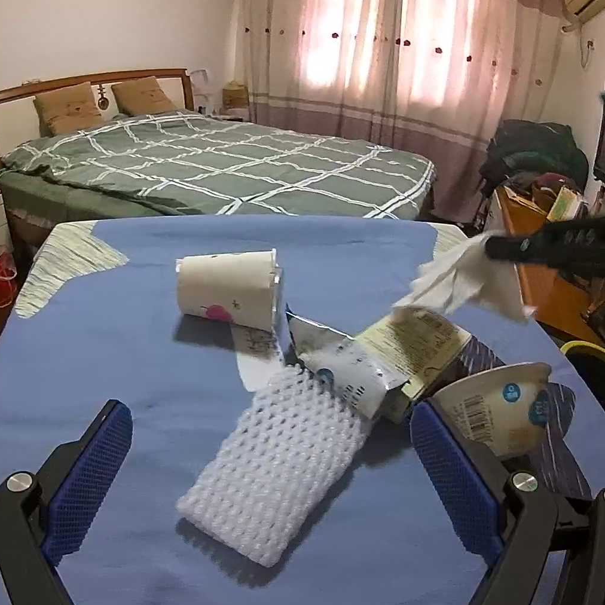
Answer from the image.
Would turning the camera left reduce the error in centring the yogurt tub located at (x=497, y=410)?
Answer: No
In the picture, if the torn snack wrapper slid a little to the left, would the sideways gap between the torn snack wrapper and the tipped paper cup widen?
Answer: No
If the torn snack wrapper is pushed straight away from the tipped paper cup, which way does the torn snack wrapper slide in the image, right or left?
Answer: Right
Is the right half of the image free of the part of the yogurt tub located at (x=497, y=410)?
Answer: No
